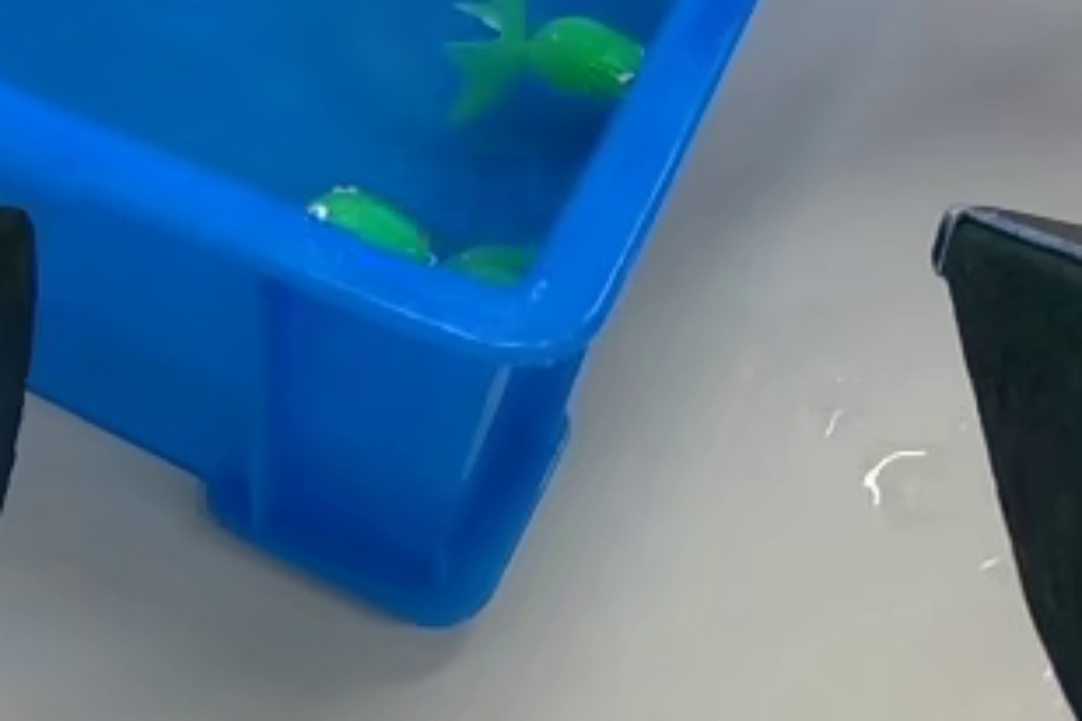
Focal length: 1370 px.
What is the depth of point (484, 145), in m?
0.256
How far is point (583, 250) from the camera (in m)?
0.167
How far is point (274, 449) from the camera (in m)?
0.196
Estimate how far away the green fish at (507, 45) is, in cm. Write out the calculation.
Real size ≈ 3.2 cm
Edge pixels: (449, 55), (611, 28)
Apparent size = √((611 - 449)² + (55 - 28)²) = 164 px
Depth = focal length · real size / apparent size = 1370 · 3.2 / 164 = 26.7 cm
